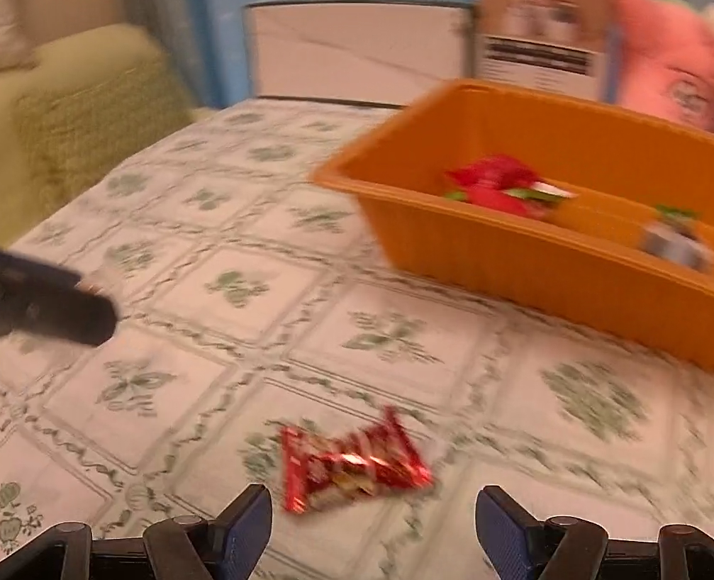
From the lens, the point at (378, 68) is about 21.8 in away.
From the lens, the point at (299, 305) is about 11.3 in away.
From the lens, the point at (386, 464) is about 7.3 in away.
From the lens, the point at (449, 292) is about 11.4 in away.
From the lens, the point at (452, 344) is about 10.0 in away.
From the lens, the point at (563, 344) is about 9.8 in away.
